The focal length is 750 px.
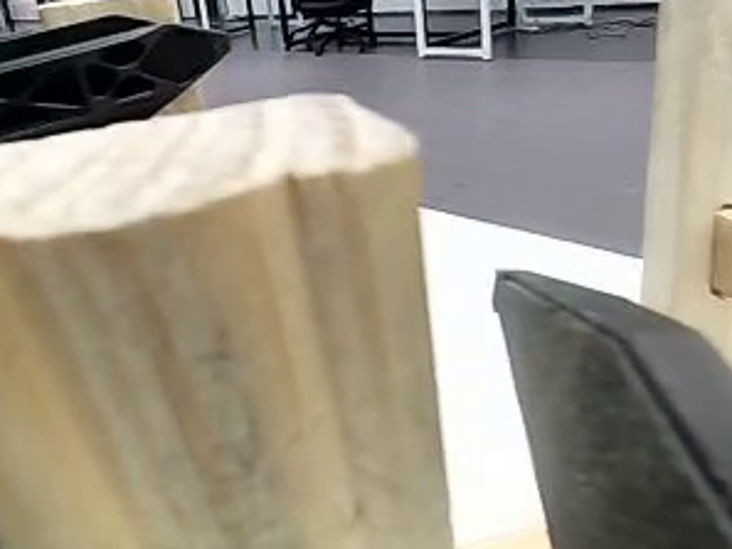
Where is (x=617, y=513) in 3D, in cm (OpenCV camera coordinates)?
(2.3, 2.2, 7.4)

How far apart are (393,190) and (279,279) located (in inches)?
0.49

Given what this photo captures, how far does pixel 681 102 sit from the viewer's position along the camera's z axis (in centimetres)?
22.4

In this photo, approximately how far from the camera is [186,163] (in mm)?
65

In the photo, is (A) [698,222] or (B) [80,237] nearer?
(B) [80,237]

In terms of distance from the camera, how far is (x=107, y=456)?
0.063 meters

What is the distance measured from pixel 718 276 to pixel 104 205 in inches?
8.72

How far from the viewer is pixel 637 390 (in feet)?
0.229

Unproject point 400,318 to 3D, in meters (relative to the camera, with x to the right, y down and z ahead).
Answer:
(0.003, 0.004, 0.070)

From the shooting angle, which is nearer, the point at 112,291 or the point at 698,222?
the point at 112,291

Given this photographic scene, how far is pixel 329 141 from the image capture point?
67 millimetres

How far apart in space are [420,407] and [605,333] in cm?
1.9

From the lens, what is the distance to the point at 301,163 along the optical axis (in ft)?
0.205

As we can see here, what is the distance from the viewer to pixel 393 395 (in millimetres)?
73

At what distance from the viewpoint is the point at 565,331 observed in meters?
0.083

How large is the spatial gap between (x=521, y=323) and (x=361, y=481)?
0.031 metres

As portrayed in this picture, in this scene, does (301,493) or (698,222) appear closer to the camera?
(301,493)

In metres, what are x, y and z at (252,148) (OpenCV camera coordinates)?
(-0.010, -0.011, 0.066)

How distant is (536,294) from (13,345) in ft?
0.188

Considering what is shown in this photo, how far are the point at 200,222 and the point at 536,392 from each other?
51mm

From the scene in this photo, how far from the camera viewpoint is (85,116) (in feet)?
0.631
